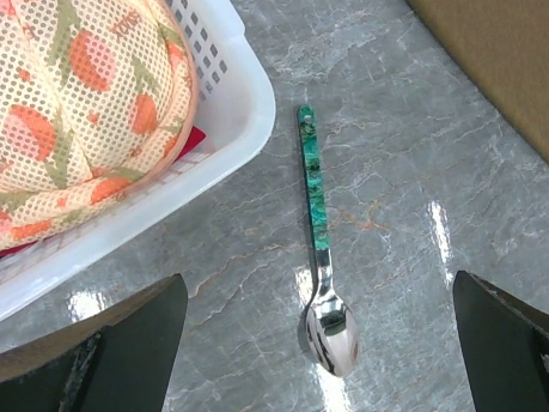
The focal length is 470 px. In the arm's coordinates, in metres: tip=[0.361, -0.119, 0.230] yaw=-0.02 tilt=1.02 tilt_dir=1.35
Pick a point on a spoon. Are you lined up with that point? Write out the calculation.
Spoon: at (331, 328)
Going straight down, the gripper lands at: (231, 279)
Gap right in the image: about 0.071 m
Gap up in the image: about -0.036 m
Image right, in the arm's axes = (cos(yaw), sin(yaw)) = (cos(-0.02), sin(-0.02)) = (1.000, -0.020)
Image up, in the arm's axes = (-sin(yaw), cos(yaw)) = (0.020, 1.000)
Move = gap right * image right + gap up * image up = 0.071 * (1.000, -0.020) + (-0.036) * (0.020, 1.000) = (0.070, -0.037) m
New position = tip + move = (0.361, -0.119) + (0.070, -0.037) = (0.431, -0.156) m
Distance to move = sqrt(0.070^2 + (-0.037)^2) = 0.079 m
Lined up (within 0.02 m)? 0.079 >= 0.02, so no
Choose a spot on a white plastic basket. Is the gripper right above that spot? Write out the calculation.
White plastic basket: at (236, 110)
Going straight down, the gripper lands at: (231, 279)
Gap right in the image: about -0.010 m
Gap up in the image: about 0.100 m
Image right, in the arm's axes = (cos(yaw), sin(yaw)) = (cos(-0.02), sin(-0.02)) = (1.000, -0.020)
Image up, in the arm's axes = (-sin(yaw), cos(yaw)) = (0.020, 1.000)
Move = gap right * image right + gap up * image up = -0.010 * (1.000, -0.020) + 0.100 * (0.020, 1.000) = (-0.008, 0.100) m
New position = tip + move = (0.361, -0.119) + (-0.008, 0.100) = (0.353, -0.019) m
Distance to move = sqrt((-0.008)^2 + 0.100^2) = 0.100 m
Lined up (within 0.02 m)? 0.100 >= 0.02, so no
